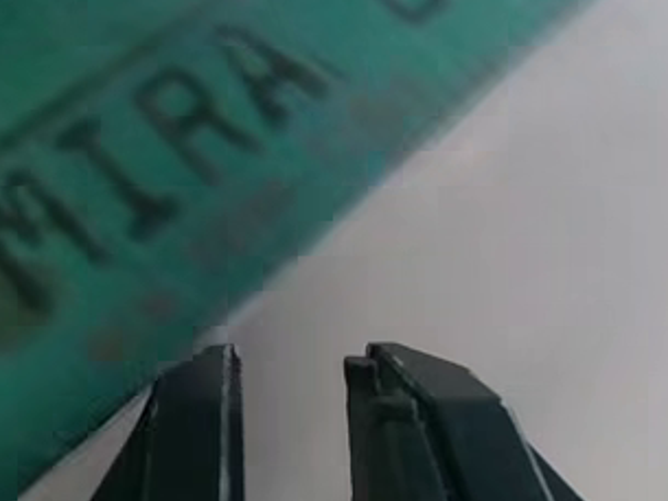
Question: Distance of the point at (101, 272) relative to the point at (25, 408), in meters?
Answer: approx 0.016 meters

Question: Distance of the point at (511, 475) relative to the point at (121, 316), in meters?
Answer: approx 0.041 meters

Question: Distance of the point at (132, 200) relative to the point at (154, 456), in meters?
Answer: approx 0.033 meters

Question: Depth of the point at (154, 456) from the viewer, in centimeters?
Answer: Around 6.8 centimeters.

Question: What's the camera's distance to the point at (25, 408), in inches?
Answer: Maybe 3.2 inches.

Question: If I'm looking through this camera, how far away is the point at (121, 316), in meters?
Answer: Around 0.087 meters.

